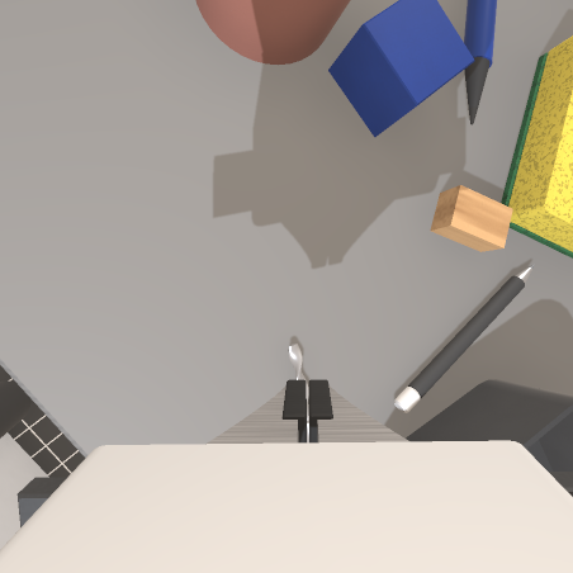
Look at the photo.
Would you say the cube located at x=399, y=60 is behind the pen located at x=460, y=341, depth-wise, from the camera's view?
No.
I'm trying to figure out if the block located at x=472, y=219 or the spot at x=39, y=304 is closer to the camera. Which? Tell me briefly.
the spot at x=39, y=304
whether the marker located at x=482, y=9 is farther from the viewer than the spot at x=445, y=24
Yes.
I'd like to know which is nearer the camera: the spot at x=345, y=19 or the spot at x=388, y=51. Answer in a sentence.
The nearer one is the spot at x=388, y=51.
Pick the farther one: the spot at x=318, y=460 or the spot at x=351, y=247. Answer in a sentence.
I'd go with the spot at x=351, y=247.
i need the depth for the spot at x=95, y=112
Answer in a sentence.
It's 19.1 cm away.
